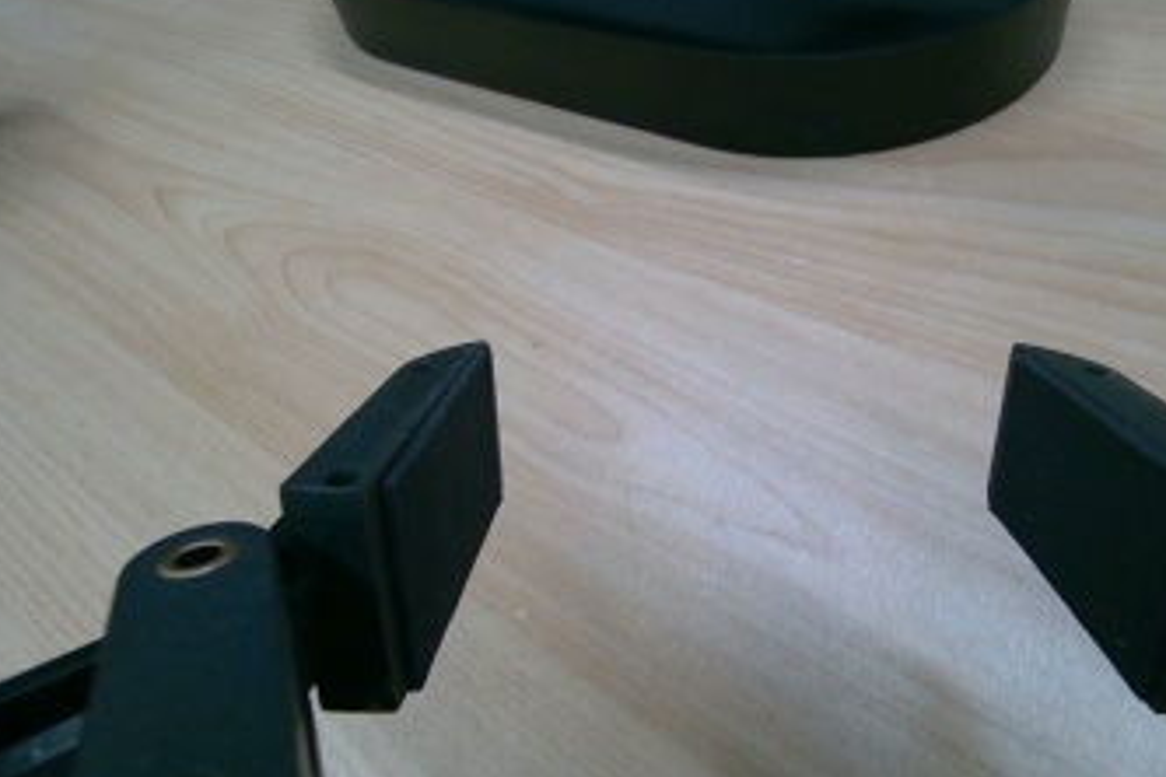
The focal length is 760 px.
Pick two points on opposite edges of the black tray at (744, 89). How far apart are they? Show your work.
Real size ≈ 23.8 cm
Edges: (372, 52), (1055, 52)
Apparent size = 1055 − 372 = 683 px
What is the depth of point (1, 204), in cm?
26.2
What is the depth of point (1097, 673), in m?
0.116
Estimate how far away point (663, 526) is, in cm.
14.4
